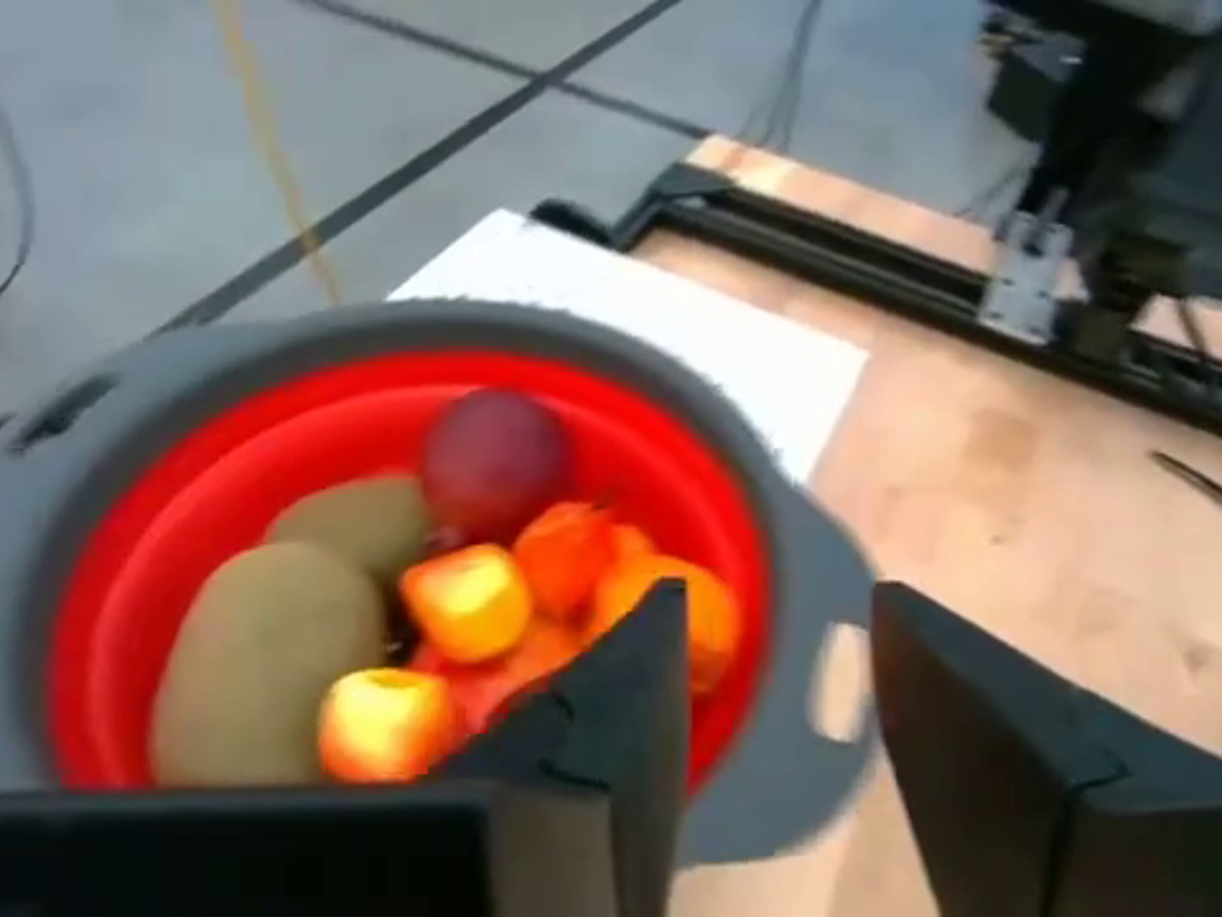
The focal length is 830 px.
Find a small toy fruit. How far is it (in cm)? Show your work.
Pixel: (428, 625)
Edge pixels: (419, 626), (525, 583)
Apparent size = sqrt((525 - 419)**2 + (626 - 583)**2) = 114 px
True size ~ 2.8 cm
Distance = focal length * true size / apparent size = 830 * 2.8 / 114 = 20.4 cm
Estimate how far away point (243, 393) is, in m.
0.252
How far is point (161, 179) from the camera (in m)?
2.048
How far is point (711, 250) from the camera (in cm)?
69.1
